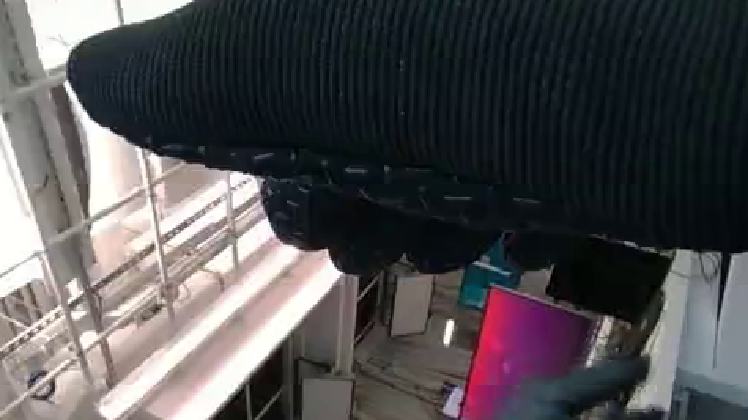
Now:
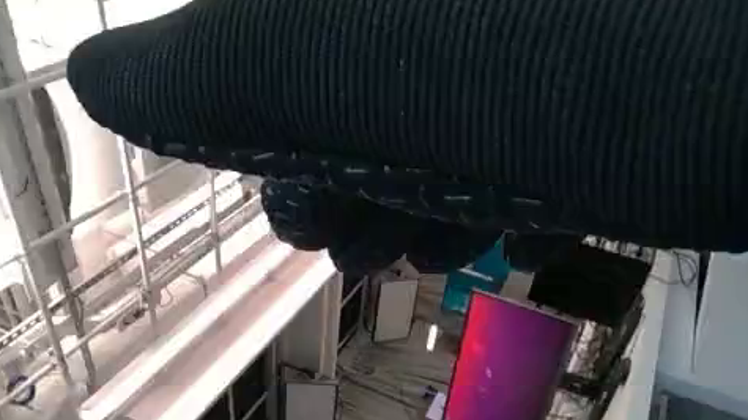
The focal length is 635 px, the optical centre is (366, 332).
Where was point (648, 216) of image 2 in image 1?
on the gripper
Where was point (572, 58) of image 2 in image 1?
on the gripper
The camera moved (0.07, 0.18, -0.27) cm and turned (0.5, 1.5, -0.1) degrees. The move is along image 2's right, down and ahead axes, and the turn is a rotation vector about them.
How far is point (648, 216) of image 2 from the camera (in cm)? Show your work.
Match in image 1: it moves with the camera, so can't triangulate
Estimated depth ≈ 6.6 cm
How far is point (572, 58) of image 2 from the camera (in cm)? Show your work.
Match in image 1: it moves with the camera, so can't triangulate
Estimated depth ≈ 6.3 cm
